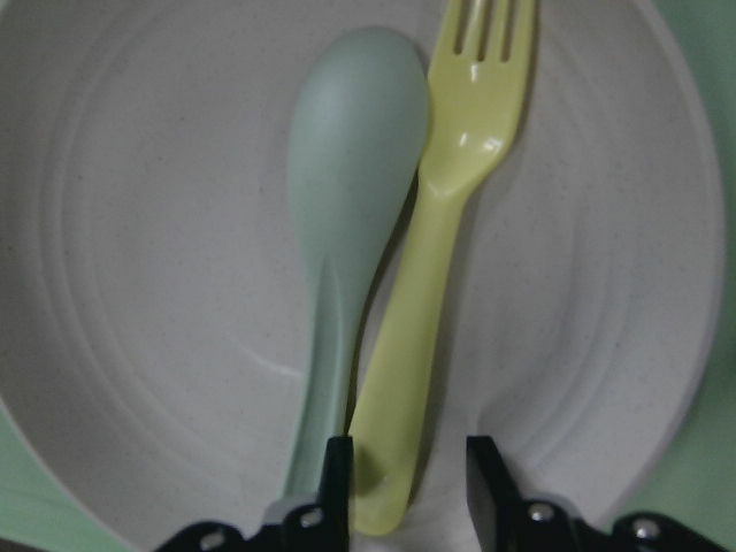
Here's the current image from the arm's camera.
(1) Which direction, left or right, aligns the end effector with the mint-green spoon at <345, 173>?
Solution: Left
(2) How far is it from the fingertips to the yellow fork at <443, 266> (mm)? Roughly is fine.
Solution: 64 millimetres
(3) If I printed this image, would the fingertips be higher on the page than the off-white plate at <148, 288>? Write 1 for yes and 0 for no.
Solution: 0
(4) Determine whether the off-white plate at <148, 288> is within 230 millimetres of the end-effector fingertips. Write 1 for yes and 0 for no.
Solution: 1
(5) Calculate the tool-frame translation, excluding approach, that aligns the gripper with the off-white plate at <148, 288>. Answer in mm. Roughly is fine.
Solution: Left 81 millimetres; up 54 millimetres
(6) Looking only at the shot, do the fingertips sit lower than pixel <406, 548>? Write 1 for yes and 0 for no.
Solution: 0
